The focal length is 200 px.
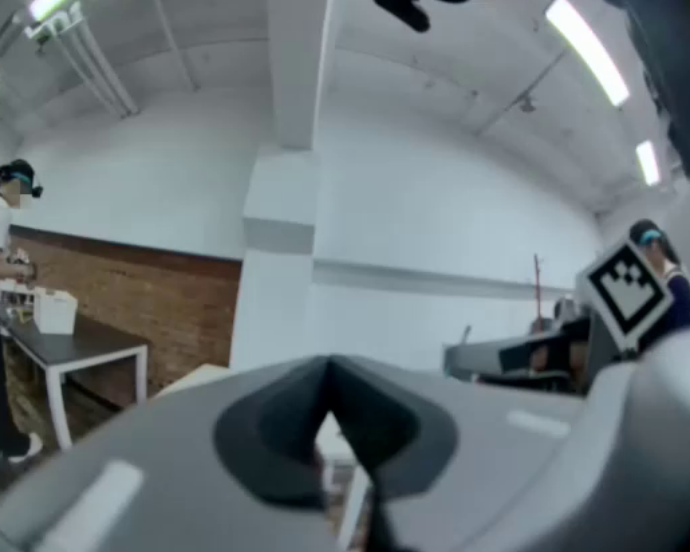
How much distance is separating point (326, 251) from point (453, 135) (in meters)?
1.898

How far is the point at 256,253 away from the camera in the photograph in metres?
1.109

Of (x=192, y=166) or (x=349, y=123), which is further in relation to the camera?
(x=349, y=123)

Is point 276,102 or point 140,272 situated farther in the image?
point 140,272

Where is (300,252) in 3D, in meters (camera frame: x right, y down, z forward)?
(-0.260, -0.137, 1.160)

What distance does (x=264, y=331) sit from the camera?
3.492ft

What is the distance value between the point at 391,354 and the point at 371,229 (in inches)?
34.54

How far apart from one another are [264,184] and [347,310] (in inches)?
37.53

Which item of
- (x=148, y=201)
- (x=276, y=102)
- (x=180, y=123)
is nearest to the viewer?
(x=276, y=102)

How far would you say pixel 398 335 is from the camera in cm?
141.8

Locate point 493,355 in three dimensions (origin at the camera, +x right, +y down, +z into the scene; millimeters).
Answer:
(109, 60, 129)

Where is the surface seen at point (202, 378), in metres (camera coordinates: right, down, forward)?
(-0.664, 0.511, 0.791)

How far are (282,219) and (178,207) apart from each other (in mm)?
822

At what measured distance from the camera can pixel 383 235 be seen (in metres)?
1.337

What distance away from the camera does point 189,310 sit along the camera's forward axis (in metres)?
1.146

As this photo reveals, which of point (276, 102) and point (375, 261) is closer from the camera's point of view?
point (276, 102)

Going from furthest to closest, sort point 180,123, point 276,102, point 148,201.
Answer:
1. point 180,123
2. point 148,201
3. point 276,102

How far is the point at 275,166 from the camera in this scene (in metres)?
1.044

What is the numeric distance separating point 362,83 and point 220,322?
7.688 feet

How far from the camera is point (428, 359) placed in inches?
56.87

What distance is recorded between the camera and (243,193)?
119.1cm

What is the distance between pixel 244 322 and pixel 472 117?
2.812 meters

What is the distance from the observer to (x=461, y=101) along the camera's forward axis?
1.445 metres
